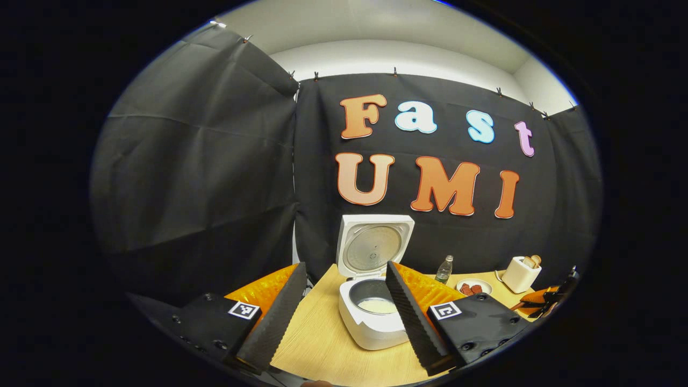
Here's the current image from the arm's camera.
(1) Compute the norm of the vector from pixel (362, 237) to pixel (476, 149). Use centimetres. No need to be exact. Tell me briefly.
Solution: 79 cm or so.
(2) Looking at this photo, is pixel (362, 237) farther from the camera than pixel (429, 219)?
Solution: no
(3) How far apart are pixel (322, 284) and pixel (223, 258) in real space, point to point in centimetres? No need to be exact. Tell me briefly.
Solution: Roughly 45 cm.
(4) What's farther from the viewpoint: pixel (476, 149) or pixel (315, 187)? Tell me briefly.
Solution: Pixel (315, 187), I'd say.
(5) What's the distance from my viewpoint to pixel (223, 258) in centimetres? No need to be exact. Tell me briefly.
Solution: Maybe 53 cm.
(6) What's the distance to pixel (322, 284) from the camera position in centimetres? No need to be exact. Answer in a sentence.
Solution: That's 67 cm.
